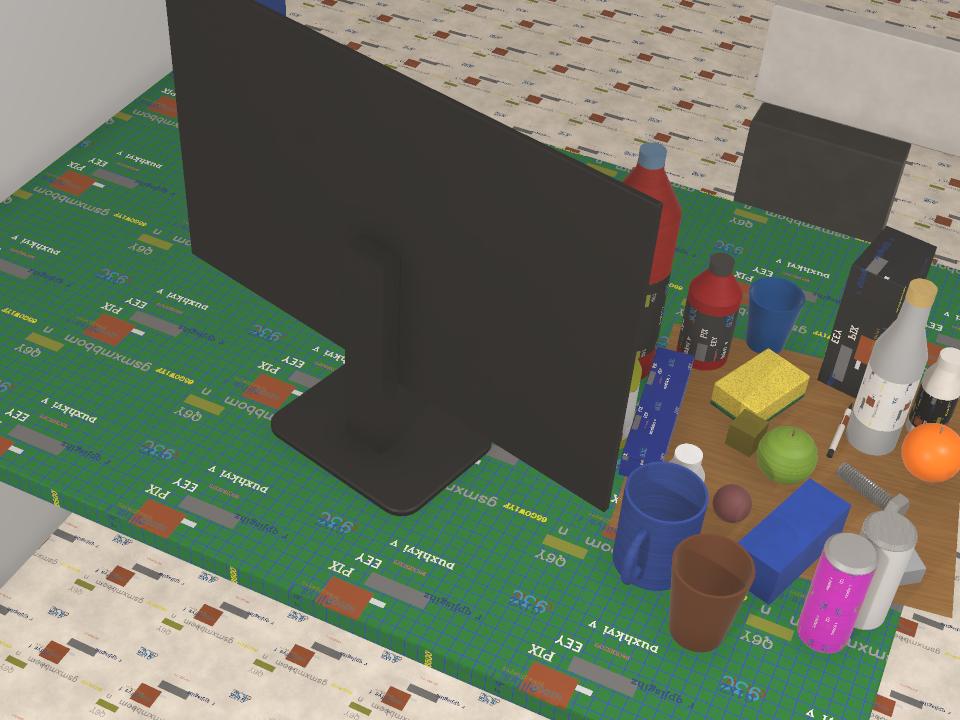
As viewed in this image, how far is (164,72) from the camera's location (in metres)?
2.155

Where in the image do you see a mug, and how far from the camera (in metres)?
(652, 537), 1.405 metres

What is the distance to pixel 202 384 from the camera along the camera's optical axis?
5.419ft

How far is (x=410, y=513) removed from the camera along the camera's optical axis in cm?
151.4

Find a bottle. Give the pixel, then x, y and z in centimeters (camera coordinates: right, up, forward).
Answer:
(711, 314), at (27.8, 5.5, 166.1)

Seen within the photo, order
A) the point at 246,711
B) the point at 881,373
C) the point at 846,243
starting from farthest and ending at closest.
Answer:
1. the point at 246,711
2. the point at 846,243
3. the point at 881,373

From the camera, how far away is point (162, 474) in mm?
1541

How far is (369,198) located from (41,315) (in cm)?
56.2

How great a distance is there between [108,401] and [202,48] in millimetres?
438

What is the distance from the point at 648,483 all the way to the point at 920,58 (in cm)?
210.4

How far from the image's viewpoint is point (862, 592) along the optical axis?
134.6cm

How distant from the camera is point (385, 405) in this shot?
152.3 cm

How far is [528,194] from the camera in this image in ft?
4.058

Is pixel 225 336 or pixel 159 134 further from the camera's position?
pixel 159 134

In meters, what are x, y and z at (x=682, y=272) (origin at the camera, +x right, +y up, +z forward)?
(0.273, 0.118, 1.866)

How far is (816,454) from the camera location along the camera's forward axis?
1.559 metres

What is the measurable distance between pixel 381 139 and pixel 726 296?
0.522 meters

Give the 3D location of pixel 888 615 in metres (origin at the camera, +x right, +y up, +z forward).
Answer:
(0.429, -0.269, 1.452)
